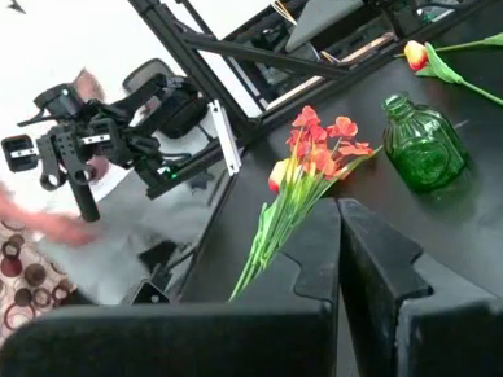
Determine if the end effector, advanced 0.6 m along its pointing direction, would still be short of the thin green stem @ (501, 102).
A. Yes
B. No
B.
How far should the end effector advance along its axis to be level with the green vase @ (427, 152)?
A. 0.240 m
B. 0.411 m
A.
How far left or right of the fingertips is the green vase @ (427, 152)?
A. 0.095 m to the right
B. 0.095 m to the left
A.
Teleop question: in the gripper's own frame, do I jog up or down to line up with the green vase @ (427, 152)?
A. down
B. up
A.
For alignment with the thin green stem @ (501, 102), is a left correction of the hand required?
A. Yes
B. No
B.
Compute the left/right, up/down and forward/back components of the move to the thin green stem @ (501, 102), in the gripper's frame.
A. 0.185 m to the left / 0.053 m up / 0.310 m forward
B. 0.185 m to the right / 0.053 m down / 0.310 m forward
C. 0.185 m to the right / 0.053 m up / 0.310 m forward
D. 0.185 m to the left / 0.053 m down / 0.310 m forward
B.
